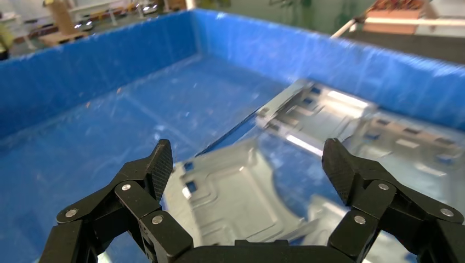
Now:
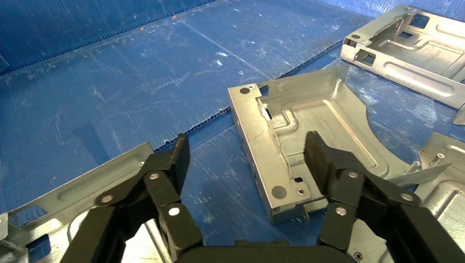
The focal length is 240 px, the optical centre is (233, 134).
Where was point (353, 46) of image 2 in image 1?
[263, 119]
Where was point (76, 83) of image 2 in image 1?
[19, 167]
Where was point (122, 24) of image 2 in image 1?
[67, 103]
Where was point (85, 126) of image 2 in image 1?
[27, 214]
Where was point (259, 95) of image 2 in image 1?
[182, 174]
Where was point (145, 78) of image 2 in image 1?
[88, 157]
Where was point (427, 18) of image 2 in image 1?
[319, 89]
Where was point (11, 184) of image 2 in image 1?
out of view
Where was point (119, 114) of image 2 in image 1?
[61, 198]
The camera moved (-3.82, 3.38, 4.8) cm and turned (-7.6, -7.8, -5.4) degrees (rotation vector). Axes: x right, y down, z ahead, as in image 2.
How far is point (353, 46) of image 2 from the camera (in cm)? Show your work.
Match in image 1: (263, 119)
Lens distortion: small
Without the rotation = (263, 119) rotated by (7.6, 7.8, 5.4) degrees = (301, 90)
Disparity in x = 301 - 353 = -52 px
Pixels from centre = 301 - 233 = 68 px
Depth = (focal length * move right - pixels from centre * move ahead) / disparity = (240 * (-3.82) - 68 * 4.8) / (-52) = (-916.8 - 326.4) / (-52) = -1243.2 / (-52) = 23.9 cm
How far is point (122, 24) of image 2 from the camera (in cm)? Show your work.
Match in image 1: (67, 103)
Lens distortion: small
Without the rotation = (67, 103) rotated by (7.6, 7.8, 5.4) degrees = (112, 60)
Disparity in y = 60 - 24 = 36 px
Pixels from centre = 60 - 134 = -74 px
Depth = (focal length * move down - pixels from centre * move ahead) / disparity = (240 * 3.38 - (-74) * 4.8) / 36 = (811.2 - (-355.2)) / 36 = 1166.4 / 36 = 32.4 cm
